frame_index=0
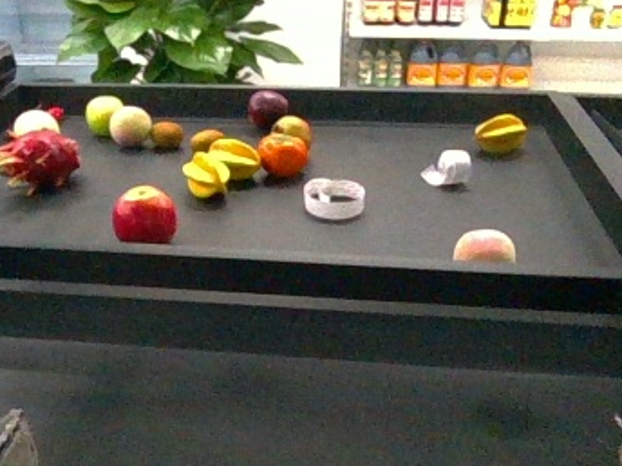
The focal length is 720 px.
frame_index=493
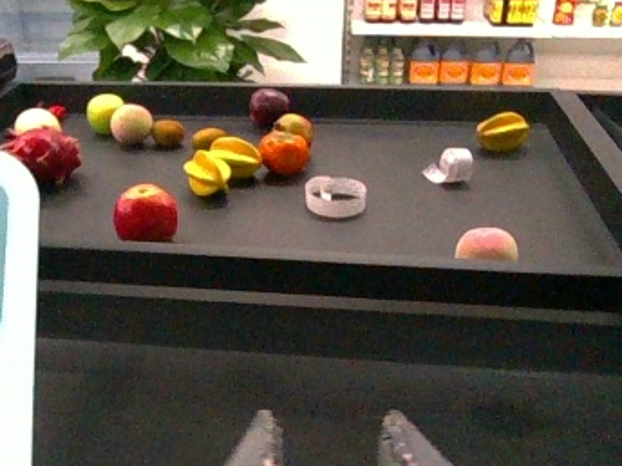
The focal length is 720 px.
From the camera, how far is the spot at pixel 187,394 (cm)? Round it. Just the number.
74
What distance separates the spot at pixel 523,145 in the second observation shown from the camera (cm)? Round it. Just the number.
136
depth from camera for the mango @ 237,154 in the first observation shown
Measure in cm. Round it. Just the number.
124
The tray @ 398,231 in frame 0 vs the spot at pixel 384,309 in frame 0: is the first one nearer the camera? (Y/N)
N
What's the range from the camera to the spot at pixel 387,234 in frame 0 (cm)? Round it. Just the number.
108
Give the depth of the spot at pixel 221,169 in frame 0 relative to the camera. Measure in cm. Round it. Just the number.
120
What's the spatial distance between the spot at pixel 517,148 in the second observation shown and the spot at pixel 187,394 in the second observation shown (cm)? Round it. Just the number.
85
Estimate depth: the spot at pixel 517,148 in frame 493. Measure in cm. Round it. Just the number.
134
